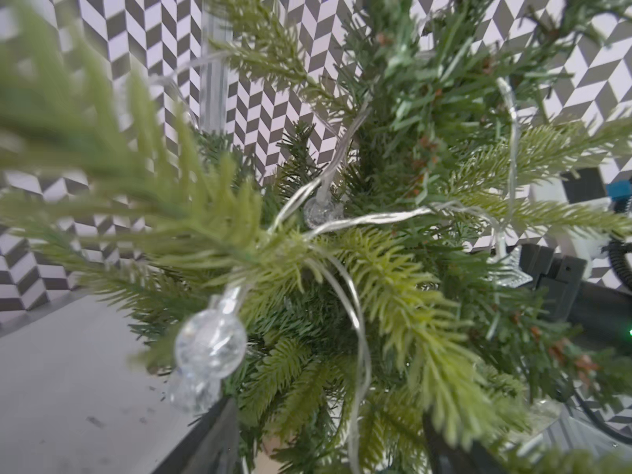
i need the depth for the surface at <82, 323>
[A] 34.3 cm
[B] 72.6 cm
[A] 34.3 cm
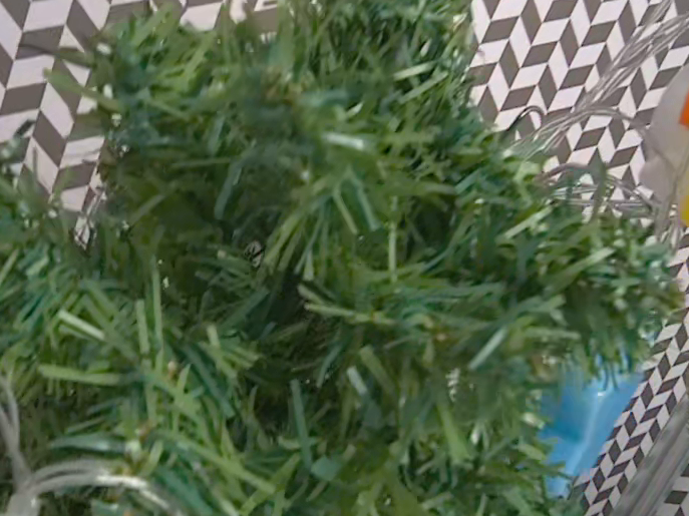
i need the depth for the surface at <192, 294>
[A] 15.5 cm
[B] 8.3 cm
[A] 15.5 cm
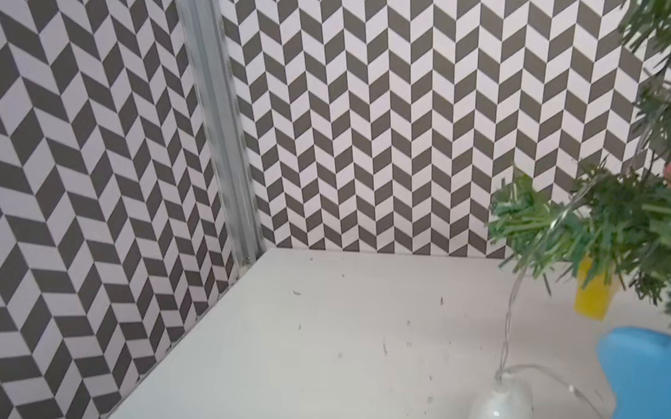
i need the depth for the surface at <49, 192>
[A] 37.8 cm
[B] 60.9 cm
[A] 37.8 cm
